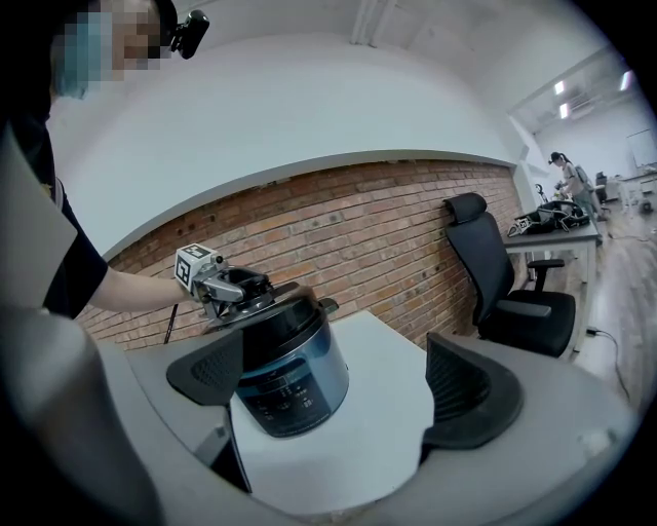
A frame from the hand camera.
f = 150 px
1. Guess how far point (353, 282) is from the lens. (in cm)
~69.9 centimetres
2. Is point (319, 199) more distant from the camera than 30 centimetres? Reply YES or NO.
YES
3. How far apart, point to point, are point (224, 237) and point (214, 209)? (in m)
~0.153 metres
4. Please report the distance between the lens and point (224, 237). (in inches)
~24.0 inches
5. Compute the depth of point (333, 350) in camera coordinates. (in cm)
~25.9 centimetres
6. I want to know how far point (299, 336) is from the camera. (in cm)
~21.1 centimetres
